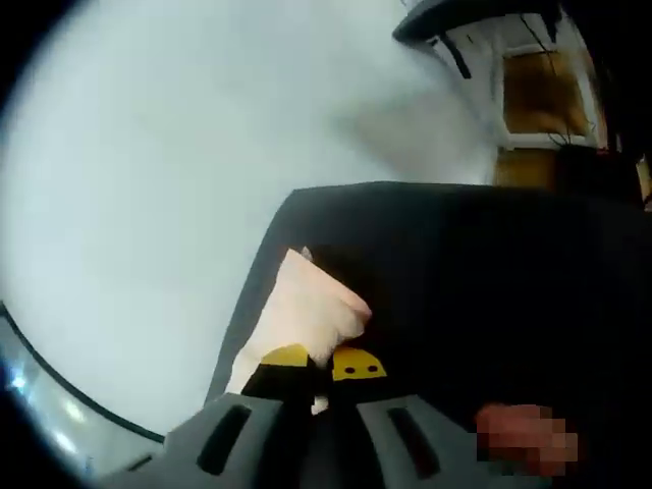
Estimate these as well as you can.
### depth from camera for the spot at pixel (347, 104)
19.2 inches

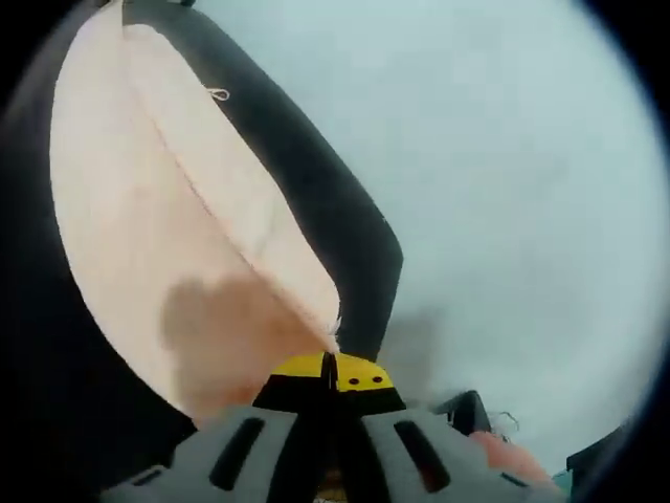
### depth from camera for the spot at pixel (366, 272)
12.6 inches

